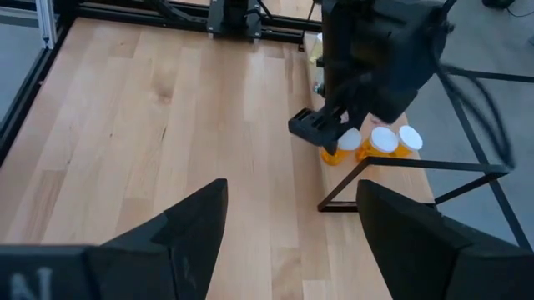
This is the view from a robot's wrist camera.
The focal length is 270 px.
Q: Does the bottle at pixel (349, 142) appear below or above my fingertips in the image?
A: Above
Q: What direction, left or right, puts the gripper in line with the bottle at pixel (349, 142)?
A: Right
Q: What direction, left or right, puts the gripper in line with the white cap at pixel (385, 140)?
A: Right
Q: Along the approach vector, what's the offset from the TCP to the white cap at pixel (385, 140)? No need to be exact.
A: 31 cm
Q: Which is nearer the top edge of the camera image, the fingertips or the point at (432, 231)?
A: The fingertips
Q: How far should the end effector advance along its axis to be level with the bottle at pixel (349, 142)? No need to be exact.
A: 29 cm
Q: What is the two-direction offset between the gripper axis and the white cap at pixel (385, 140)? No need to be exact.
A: Right by 18 cm, then down by 8 cm
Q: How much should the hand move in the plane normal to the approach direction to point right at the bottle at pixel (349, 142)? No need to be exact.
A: Right by 11 cm, then down by 8 cm
